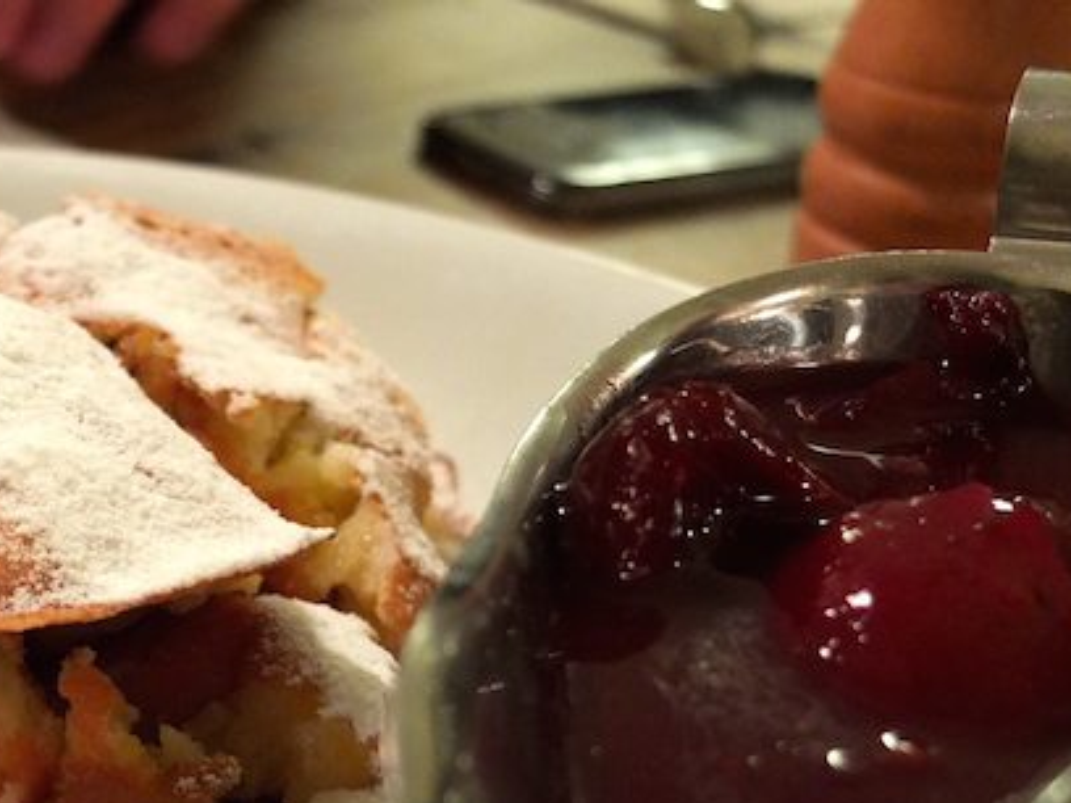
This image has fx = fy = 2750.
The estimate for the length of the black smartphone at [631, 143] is 0.11 meters.
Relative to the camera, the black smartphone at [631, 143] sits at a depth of 0.76 meters.
